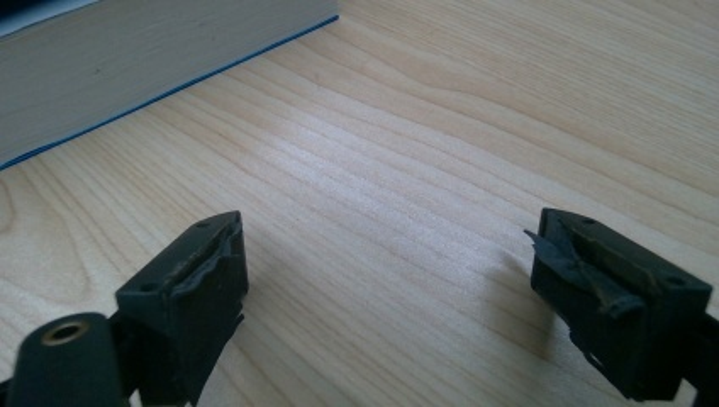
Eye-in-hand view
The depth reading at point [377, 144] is 13 centimeters.
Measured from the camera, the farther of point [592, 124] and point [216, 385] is point [592, 124].
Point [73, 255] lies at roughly 11 centimeters from the camera.
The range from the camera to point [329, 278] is 10 centimeters.
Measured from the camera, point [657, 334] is 6 centimeters away.
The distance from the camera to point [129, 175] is 12 centimeters.
